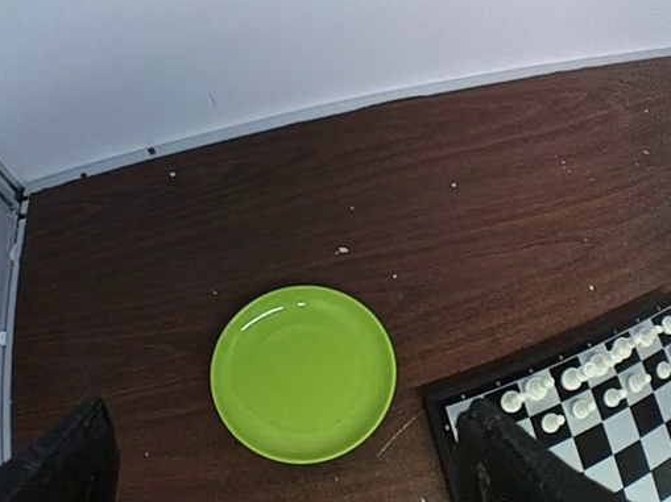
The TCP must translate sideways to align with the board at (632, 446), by 29 centimeters to the right.
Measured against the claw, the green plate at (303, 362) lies right.
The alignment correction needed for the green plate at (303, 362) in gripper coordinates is 2 centimeters to the right and 18 centimeters down.
